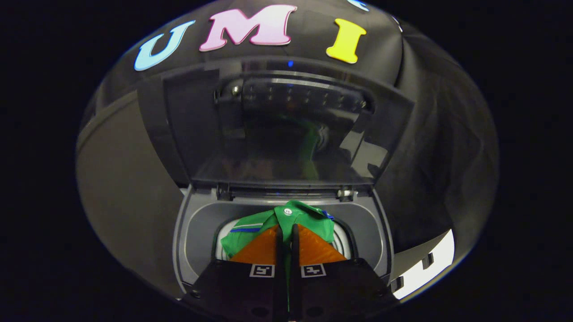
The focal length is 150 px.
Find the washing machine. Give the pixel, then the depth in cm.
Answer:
(197, 223), 20.8 cm

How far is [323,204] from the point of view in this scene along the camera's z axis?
26.6 centimetres

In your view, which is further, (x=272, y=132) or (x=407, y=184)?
(x=407, y=184)

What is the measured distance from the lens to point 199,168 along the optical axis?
0.769 feet

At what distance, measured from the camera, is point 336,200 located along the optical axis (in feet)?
0.921

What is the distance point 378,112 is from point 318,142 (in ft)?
0.376

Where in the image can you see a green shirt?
(250,232)

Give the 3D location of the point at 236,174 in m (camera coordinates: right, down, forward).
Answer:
(-0.094, 0.016, 0.251)

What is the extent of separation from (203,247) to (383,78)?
0.973m

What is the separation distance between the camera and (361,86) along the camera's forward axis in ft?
0.504

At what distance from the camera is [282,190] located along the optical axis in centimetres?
28.9

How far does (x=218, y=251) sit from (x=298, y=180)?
238mm

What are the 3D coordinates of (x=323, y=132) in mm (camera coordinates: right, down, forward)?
(51, -58, 205)

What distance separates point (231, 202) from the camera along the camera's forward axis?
249mm

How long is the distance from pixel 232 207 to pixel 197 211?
2.74 inches

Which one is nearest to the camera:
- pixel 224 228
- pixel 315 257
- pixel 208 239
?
pixel 315 257

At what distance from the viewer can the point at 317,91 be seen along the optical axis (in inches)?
6.23

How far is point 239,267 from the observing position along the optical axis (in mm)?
62

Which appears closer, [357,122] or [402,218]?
[357,122]
